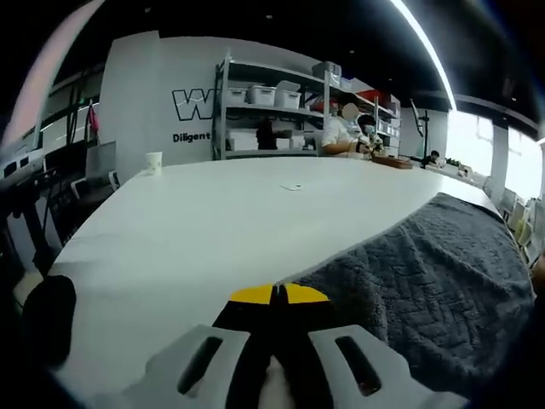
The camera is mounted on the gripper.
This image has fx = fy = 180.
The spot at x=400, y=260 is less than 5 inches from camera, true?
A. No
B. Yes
A.
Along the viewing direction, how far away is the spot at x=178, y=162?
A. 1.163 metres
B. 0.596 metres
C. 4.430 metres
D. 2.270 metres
D.
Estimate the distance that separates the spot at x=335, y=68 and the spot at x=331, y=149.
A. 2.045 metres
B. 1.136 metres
A.
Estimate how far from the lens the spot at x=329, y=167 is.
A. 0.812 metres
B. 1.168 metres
A.
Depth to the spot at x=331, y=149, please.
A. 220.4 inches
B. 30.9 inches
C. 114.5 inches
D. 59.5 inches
D.
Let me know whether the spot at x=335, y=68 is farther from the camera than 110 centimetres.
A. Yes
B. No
A.
